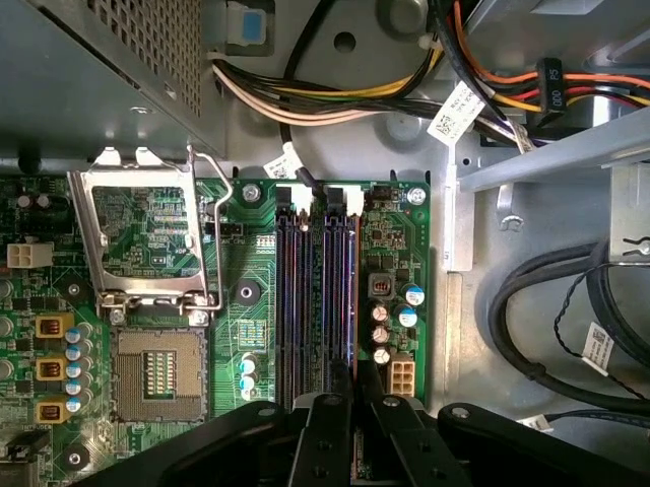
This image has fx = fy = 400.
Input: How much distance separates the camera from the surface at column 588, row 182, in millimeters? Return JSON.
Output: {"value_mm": 183}
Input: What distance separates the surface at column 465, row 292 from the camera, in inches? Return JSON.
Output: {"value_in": 7.6}
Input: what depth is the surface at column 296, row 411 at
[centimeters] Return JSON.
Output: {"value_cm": 11.4}
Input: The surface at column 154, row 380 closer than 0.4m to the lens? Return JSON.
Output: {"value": true}
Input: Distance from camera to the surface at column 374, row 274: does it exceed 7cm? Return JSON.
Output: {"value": true}
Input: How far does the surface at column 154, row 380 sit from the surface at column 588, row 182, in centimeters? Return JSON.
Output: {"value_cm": 21.6}
